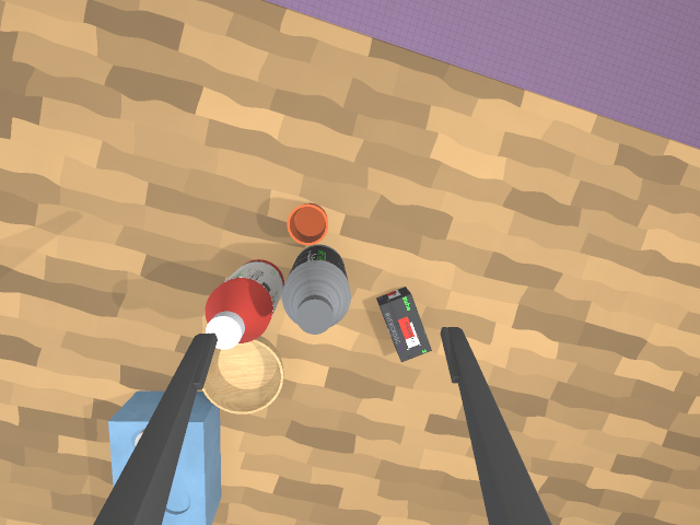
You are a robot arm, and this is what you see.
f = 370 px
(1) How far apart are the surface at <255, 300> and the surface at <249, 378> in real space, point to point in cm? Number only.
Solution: 20.2
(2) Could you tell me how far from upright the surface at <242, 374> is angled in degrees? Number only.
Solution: 90
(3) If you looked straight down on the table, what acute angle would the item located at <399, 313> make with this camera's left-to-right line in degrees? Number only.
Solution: 69
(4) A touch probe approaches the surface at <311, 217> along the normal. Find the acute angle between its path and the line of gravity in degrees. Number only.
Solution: 0
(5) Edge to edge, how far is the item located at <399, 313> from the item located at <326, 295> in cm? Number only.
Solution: 5.2
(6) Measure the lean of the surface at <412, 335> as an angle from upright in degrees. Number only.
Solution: 90
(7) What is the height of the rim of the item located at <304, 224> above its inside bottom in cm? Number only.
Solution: 5.9
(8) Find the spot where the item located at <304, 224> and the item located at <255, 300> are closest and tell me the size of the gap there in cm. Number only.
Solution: 5.1
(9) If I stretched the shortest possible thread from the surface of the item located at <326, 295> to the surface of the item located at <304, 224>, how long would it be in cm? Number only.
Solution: 0.9
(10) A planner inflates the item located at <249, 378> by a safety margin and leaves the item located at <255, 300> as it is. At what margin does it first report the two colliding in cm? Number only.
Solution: 2.7
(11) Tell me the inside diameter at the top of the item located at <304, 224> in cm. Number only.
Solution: 4.0
